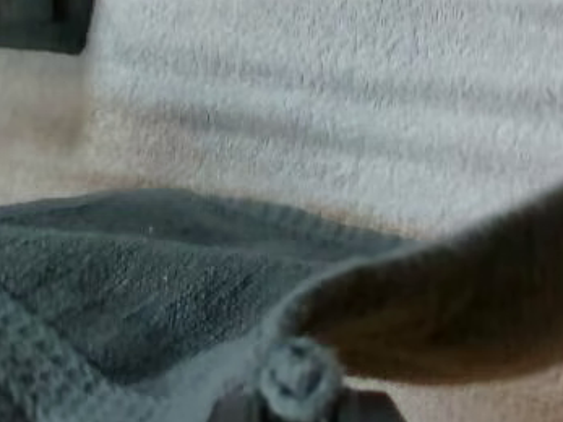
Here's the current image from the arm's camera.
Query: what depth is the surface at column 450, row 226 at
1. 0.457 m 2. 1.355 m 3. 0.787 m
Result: 1
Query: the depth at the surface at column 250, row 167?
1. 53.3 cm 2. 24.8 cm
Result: 1
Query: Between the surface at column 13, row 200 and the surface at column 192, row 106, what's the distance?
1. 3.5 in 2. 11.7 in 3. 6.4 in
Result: 3
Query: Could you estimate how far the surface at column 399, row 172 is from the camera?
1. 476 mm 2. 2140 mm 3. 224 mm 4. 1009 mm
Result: 1
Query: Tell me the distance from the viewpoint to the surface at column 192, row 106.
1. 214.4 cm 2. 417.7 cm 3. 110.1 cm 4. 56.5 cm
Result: 4
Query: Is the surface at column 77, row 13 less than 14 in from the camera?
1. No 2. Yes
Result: 1
